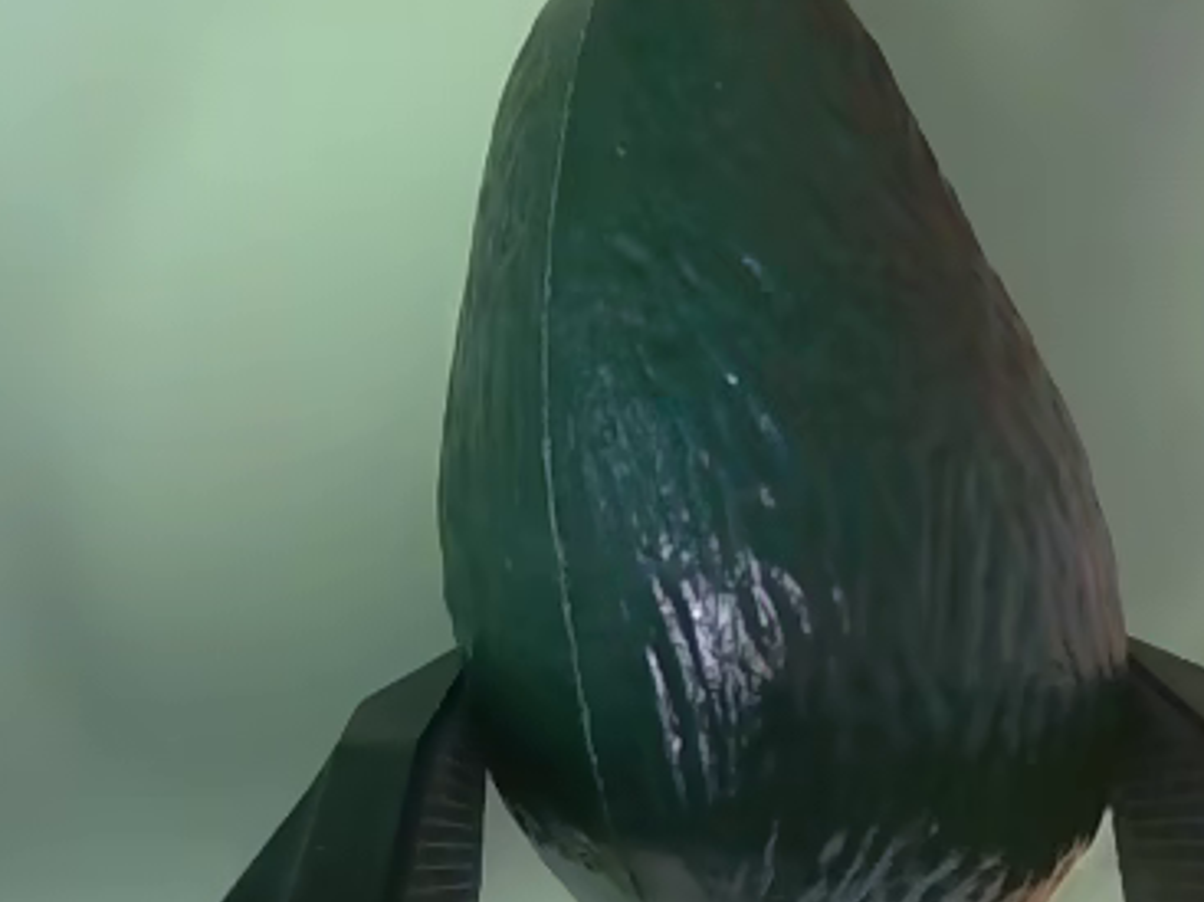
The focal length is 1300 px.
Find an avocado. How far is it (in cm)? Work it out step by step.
Position in the image: (785, 608)
Edge pixels: (451, 613), (1027, 336)
Apparent size = √((1027 − 451)² + (613 − 336)²) = 639 px
Actual size ≈ 5.5 cm
Depth = focal length × actual size ÷ apparent size = 1300 × 5.5 ÷ 639 = 11.2 cm
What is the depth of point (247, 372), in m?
0.136
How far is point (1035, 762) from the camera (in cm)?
11.0
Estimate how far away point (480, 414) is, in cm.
11.2
